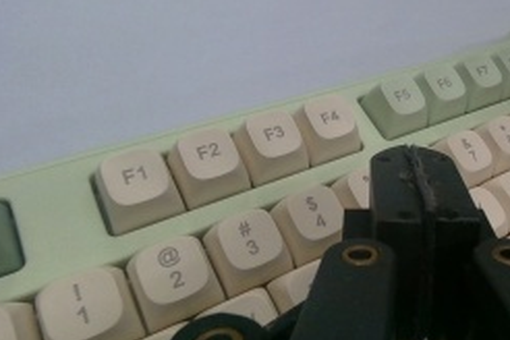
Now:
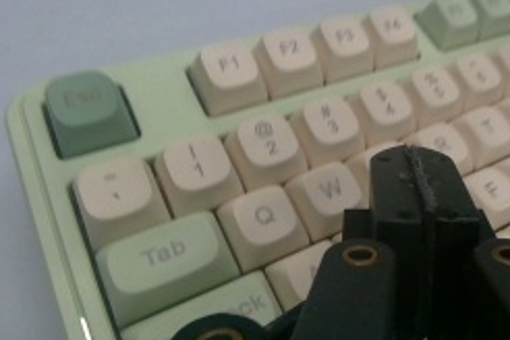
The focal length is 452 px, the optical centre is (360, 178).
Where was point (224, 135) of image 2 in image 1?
[126, 260]
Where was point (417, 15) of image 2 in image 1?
[362, 98]
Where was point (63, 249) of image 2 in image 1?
out of view
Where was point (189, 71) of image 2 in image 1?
[94, 179]
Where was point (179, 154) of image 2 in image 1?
[59, 297]
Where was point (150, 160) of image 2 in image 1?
[29, 299]
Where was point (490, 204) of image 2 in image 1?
hidden
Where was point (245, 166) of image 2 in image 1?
[145, 303]
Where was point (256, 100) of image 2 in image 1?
[169, 212]
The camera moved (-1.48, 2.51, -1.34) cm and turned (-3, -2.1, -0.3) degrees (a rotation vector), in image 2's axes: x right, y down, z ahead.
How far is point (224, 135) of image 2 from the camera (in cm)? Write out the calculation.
Same point in image 1: (126, 260)
Lens distortion: small
With the camera's turn undone = (126, 260) rotated by (3, 2.1, 0.3) degrees = (148, 233)
Shift in y = 233 - 135 = 98 px
Pixels from centre = 233 - 178 = 55 px
Depth = (focal length * move down - pixels from centre * move ahead) / shift = (452 * 2.51 - 55 * (-1.34)) / 98 = (1134.52 - (-73.7)) / 98 = 1208.22 / 98 = 12.3 cm
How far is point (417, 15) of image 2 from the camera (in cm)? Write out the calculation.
Same point in image 1: (362, 98)
Lens distortion: small
With the camera's turn undone = (362, 98) rotated by (3, 2.1, 0.3) degrees = (379, 73)
Shift in y = 73 - 15 = 58 px
Pixels from centre = 73 - 178 = -105 px
Depth = (focal length * move down - pixels from centre * move ahead) / shift = (452 * 2.51 - (-105) * (-1.34)) / 58 = (1134.52 - 140.7) / 58 = 993.82 / 58 = 17.1 cm
